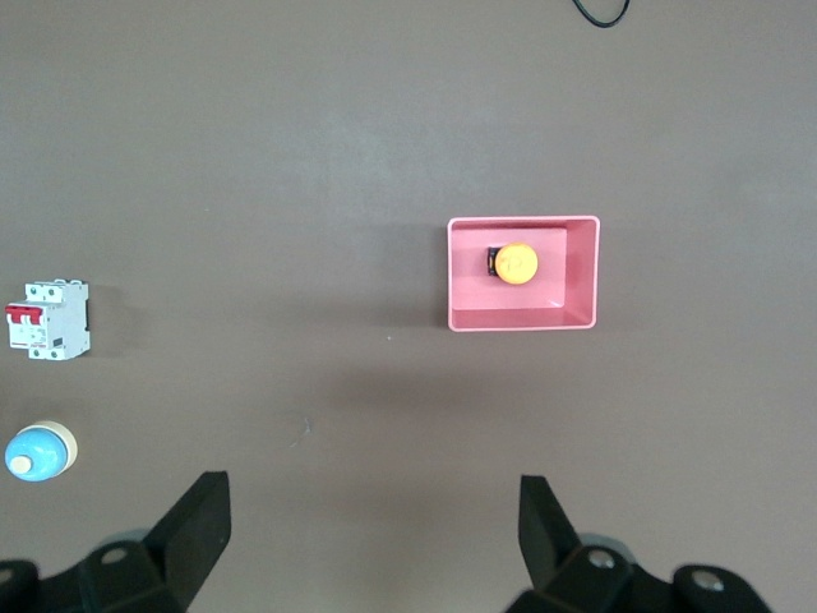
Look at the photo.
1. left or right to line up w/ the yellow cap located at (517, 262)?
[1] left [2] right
2
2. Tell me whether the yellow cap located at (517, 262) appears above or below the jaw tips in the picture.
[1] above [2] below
1
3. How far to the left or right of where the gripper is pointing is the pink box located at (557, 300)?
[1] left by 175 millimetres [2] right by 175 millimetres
2
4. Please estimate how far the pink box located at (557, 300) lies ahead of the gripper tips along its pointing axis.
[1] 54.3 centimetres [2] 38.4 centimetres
2
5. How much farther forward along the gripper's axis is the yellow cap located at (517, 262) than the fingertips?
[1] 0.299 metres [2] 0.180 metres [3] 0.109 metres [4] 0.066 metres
1
